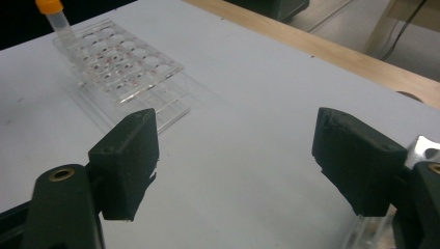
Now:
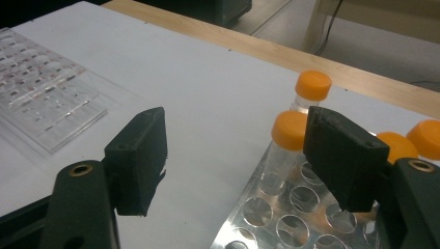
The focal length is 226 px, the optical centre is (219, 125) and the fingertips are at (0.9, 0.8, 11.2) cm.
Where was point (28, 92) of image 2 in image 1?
[133, 88]
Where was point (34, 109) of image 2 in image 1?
[137, 105]
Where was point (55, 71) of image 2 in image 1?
[154, 67]
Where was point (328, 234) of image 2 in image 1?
out of view
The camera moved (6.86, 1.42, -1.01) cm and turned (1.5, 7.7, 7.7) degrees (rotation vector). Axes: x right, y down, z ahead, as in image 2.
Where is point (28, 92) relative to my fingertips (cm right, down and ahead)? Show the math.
Same point in image 1: (133, 88)
Lens distortion: small
Without the rotation = (133, 88) rotated by (-1.5, -7.7, -7.7) degrees = (92, 107)
Parallax in x = 92 - 28 = 64 px
Pixels from centre = 92 - 219 = -127 px
Depth = (focal length × move right - pixels from centre × move ahead) / parallax = (226 × 6.86 - (-127) × (-1.01)) / 64 = (1550.36 - 128.27) / 64 = 1422.09 / 64 = 22.2 cm
Right of the camera ≈ -19.0 cm
Down from the camera ≈ -3.2 cm
From the fingertips = (right, down, depth) - fingertips = (-19.0, -3.2, 22.2) - (0.9, 0.8, 11.2) = (-19.9, -4.0, 11.0) cm
Between the fingers? no
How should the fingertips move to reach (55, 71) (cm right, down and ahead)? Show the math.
Same point in image 1: (154, 67)
Lens distortion: small
Without the rotation = (154, 67) rotated by (-1.5, -7.7, -7.7) degrees = (113, 82)
Parallax in x = 113 - 55 = 58 px
Pixels from centre = 113 - 219 = -106 px
Depth = (focal length × move right - pixels from centre × move ahead) / parallax = (226 × 6.86 - (-106) × (-1.01)) / 58 = (1550.36 - 107.06) / 58 = 1443.3 / 58 = 24.9 cm
Right of the camera ≈ -18.3 cm
Down from the camera ≈ -6.0 cm
From the fingertips = (right, down, depth) - fingertips = (-18.3, -6.0, 24.9) - (0.9, 0.8, 11.2) = (-19.2, -6.8, 13.7) cm
Between the fingers? no
